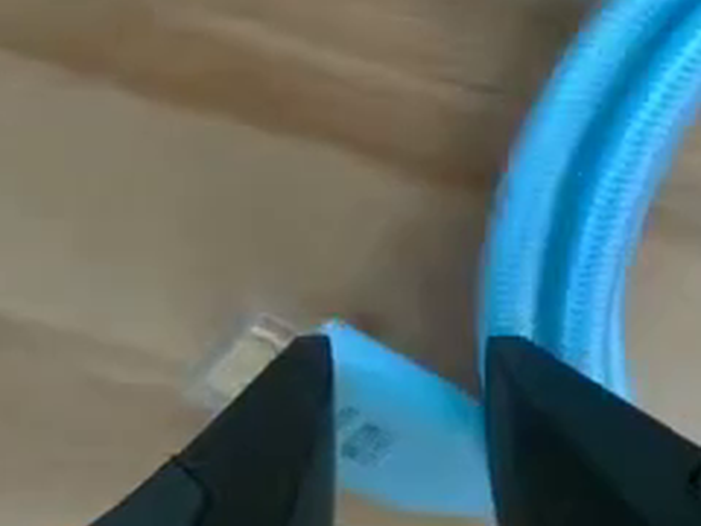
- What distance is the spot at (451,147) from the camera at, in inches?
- 5in
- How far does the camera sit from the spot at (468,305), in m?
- 0.14m
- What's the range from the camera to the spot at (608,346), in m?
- 0.12m
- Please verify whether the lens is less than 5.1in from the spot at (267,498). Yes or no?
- yes
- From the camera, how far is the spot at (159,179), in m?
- 0.12m
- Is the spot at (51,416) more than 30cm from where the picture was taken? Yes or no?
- no
